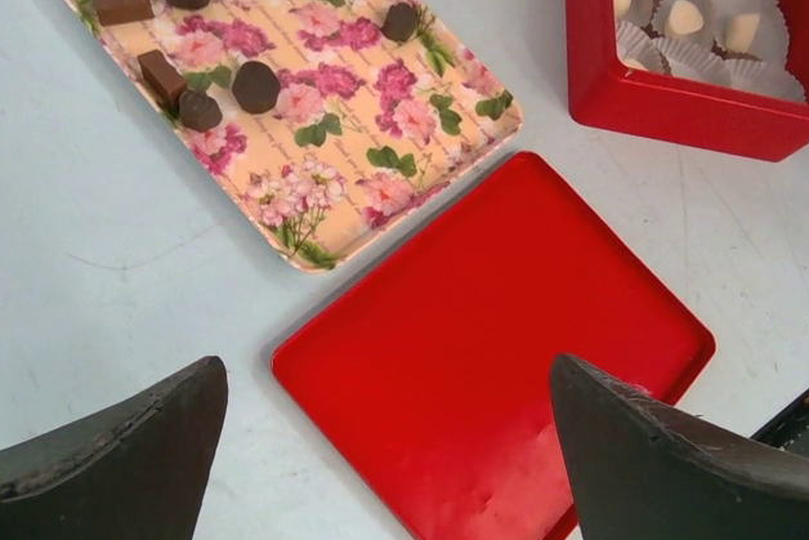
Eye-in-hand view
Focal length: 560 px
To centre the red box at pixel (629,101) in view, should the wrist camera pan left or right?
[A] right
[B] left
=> A
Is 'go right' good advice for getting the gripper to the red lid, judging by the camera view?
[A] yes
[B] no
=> A
